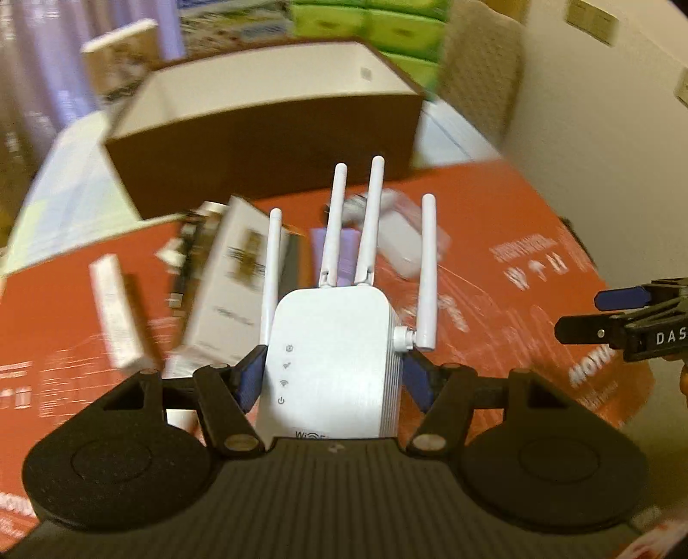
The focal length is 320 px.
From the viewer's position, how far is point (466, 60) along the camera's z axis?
25.80 inches

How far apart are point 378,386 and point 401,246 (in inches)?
8.48

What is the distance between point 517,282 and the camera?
30.3 cm

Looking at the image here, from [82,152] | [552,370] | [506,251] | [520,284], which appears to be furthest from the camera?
[82,152]

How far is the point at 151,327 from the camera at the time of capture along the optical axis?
0.264 m

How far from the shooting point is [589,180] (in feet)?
2.157

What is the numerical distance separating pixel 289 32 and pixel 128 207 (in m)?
0.441

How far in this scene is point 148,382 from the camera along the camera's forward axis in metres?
0.079

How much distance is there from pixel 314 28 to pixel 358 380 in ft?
1.890

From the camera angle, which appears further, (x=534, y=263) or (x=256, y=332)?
(x=534, y=263)

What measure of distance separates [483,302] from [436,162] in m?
0.219

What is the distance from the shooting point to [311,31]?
44.9 cm

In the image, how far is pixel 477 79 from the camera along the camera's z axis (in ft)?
2.305

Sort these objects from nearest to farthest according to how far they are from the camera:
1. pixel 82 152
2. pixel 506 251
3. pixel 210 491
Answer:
pixel 210 491 → pixel 506 251 → pixel 82 152

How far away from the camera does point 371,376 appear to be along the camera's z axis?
0.372 feet

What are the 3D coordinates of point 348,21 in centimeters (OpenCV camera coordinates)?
(2.0, -42.7, 42.1)

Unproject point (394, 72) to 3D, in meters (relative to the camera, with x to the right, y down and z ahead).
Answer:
(0.074, -0.253, 0.344)

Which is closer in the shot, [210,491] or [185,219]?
[210,491]

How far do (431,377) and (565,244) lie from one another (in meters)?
0.359

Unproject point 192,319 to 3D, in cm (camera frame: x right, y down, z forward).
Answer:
(-9.7, 3.1, 19.9)

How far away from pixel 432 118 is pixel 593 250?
0.654 m

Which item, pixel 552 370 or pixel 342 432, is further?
pixel 552 370

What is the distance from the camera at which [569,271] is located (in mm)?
312
